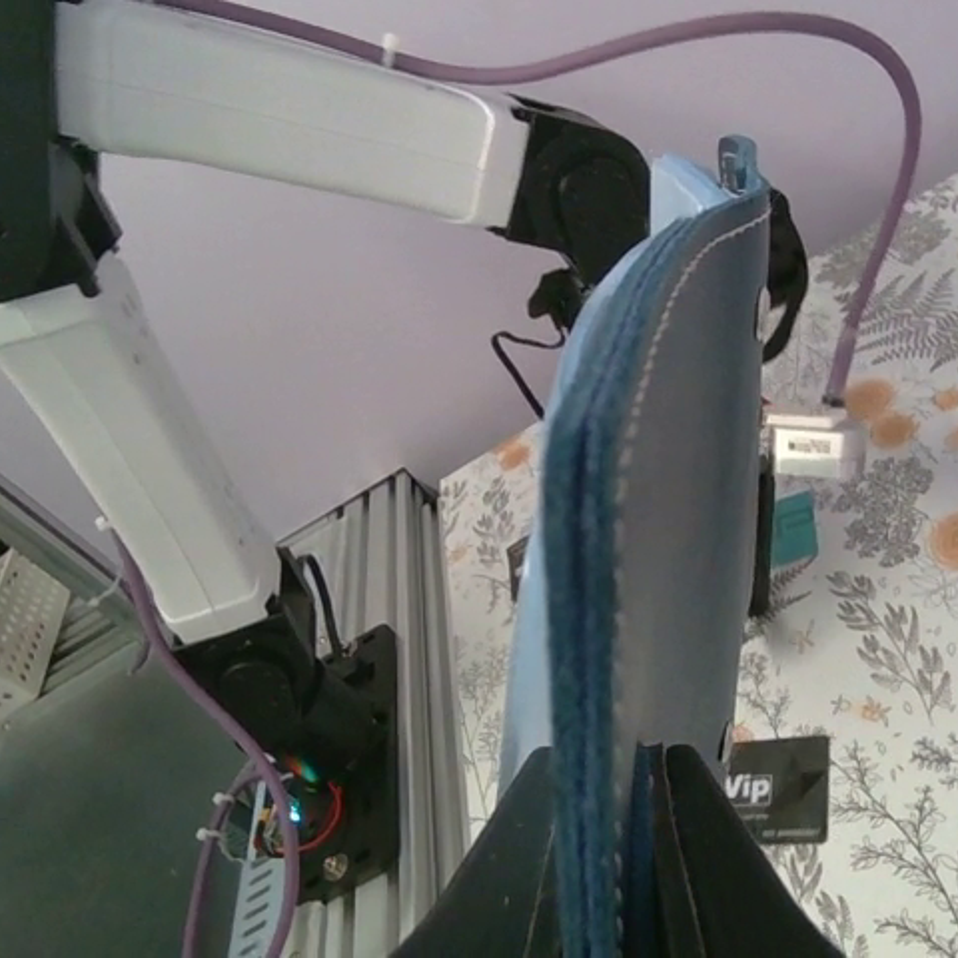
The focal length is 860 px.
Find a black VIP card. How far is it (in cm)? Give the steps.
Position in the image: (777, 769)
Edges: (777, 739), (777, 843)
Size in pixels = 843 − 739 = 104 px
Actual size ≈ 4.9 cm
Distance from the camera = focal length × actual size ÷ size in pixels = 860 × 4.9 ÷ 104 = 40.5 cm
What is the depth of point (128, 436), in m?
0.388
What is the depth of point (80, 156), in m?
0.349
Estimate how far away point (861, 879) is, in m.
0.360
